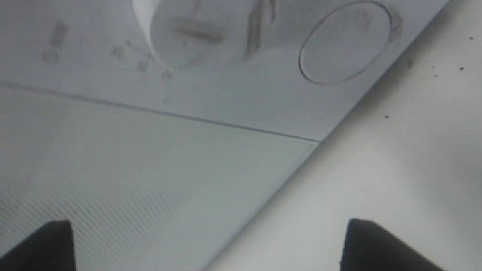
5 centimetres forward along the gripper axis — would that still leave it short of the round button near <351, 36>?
yes
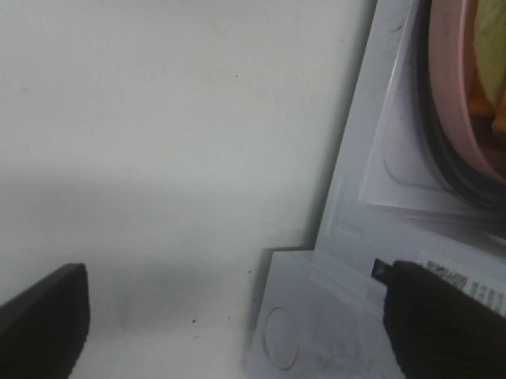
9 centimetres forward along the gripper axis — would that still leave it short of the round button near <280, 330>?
yes
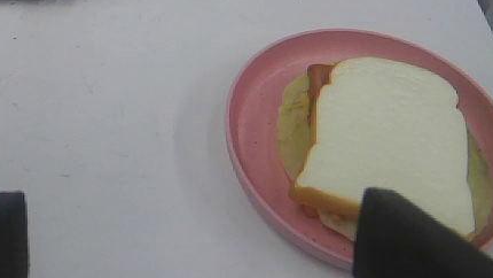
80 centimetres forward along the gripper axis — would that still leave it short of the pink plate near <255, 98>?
no
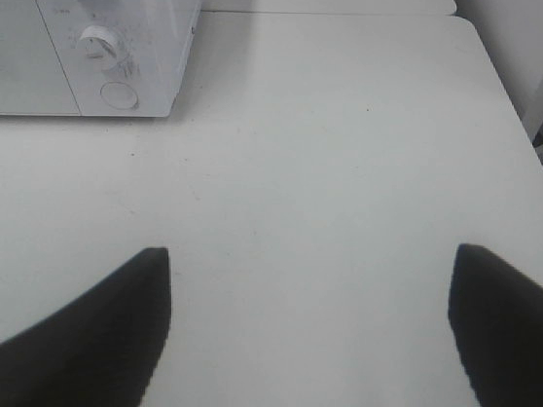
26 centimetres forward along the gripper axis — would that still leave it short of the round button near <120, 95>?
yes
